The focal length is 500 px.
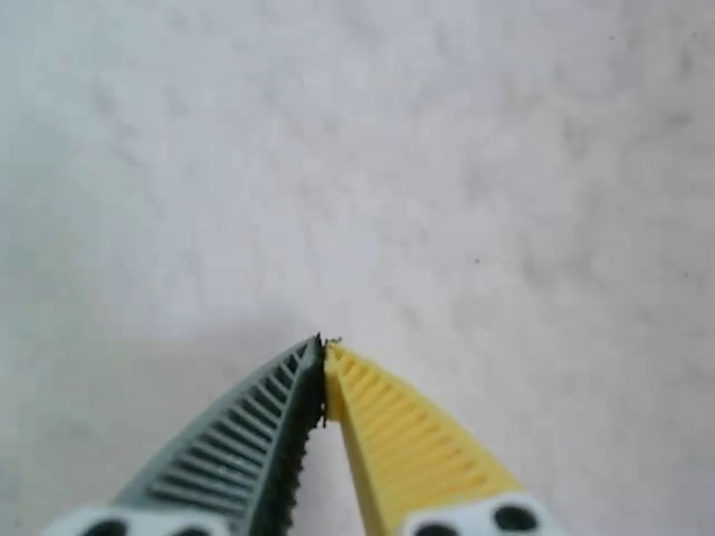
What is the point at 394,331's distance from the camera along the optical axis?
146 millimetres

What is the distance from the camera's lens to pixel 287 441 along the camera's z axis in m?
0.10

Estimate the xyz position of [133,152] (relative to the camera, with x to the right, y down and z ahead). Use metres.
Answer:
(-0.072, -0.037, 0.162)

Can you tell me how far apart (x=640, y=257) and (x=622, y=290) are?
0.01 m

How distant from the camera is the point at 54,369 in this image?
0.15 meters

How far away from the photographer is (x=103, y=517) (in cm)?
7.3

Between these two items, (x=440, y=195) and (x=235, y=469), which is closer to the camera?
(x=235, y=469)

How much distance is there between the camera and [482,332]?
0.14 metres

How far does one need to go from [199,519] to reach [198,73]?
0.458 feet

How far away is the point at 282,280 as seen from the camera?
5.95 inches

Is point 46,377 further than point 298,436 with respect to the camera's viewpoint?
Yes

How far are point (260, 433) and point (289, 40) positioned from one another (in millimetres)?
127

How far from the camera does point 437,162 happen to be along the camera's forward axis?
0.508 ft

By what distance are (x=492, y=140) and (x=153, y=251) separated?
0.11m

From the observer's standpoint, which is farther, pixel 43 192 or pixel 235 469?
pixel 43 192

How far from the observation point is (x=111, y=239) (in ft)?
0.51

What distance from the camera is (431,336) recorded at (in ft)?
0.48

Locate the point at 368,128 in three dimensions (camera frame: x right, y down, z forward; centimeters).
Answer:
(0.3, -4.4, 15.8)

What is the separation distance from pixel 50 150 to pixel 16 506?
0.11m

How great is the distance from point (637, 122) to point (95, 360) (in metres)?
0.18

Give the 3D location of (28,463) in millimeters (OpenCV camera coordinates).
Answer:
(-96, 56, 146)
